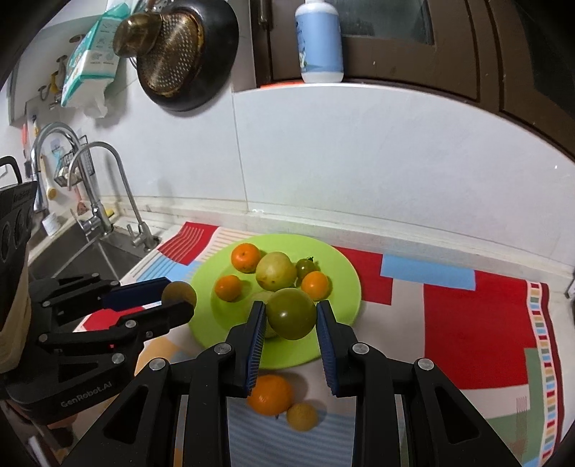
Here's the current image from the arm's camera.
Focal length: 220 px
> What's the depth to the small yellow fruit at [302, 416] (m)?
about 0.141m
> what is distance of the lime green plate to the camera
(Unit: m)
about 0.277m
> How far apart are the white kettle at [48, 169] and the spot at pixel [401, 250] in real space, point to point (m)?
I can't tell, because I don't see any white kettle.
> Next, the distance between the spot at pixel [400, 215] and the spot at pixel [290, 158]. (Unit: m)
about 0.176m
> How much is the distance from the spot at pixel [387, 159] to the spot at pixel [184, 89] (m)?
about 0.308m
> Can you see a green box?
no
